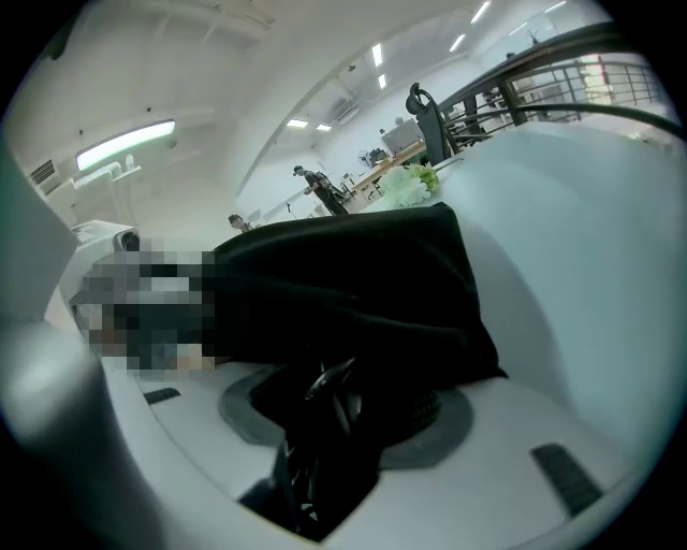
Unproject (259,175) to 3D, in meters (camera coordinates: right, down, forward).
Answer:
(-2.165, -2.356, 3.384)

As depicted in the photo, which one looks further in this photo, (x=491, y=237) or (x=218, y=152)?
(x=218, y=152)

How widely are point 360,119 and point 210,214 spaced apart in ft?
17.41

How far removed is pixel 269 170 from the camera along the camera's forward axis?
3.70 m

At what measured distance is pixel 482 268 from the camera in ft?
0.46

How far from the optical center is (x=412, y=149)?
136.5cm

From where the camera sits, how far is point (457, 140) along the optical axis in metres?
1.33

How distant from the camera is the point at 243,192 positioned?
9.694ft

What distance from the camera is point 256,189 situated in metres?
3.23

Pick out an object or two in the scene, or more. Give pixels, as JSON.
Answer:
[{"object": "bag", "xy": [354, 284]}]

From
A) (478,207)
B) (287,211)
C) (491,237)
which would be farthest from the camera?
(287,211)

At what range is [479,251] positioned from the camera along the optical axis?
0.514ft

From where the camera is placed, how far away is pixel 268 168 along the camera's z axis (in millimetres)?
3683

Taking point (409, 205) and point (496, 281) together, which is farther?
point (409, 205)

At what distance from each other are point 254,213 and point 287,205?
975mm

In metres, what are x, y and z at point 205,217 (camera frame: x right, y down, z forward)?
(-2.515, -0.953, 2.271)

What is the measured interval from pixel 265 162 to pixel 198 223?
2.61 meters

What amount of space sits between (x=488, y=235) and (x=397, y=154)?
6.232 ft
